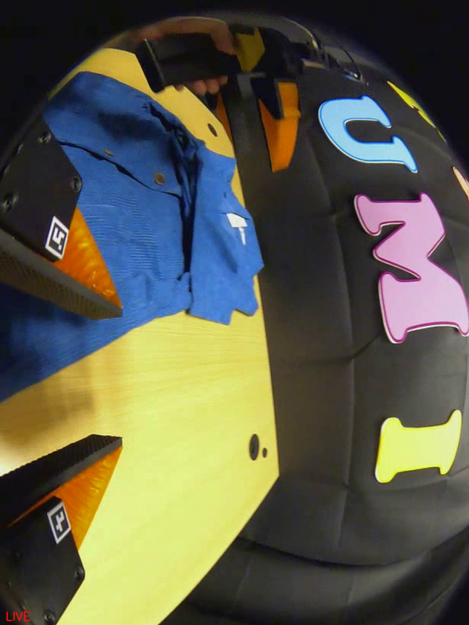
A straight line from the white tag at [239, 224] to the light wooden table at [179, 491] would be 55.3 cm long.
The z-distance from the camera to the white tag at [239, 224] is 57.1 cm.
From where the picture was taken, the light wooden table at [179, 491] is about 22.0 cm away.
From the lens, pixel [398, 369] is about 39.0 cm away.
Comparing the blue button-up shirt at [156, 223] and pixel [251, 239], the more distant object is pixel [251, 239].
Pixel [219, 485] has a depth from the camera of 29.4 cm.
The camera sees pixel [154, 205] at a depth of 28.7 cm.
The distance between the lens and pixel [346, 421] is 44.8 cm.
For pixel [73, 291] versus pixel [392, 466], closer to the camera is pixel [73, 291].
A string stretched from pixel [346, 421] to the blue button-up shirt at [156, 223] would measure 54.4 cm.
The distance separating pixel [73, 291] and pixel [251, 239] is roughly 56.9 cm.
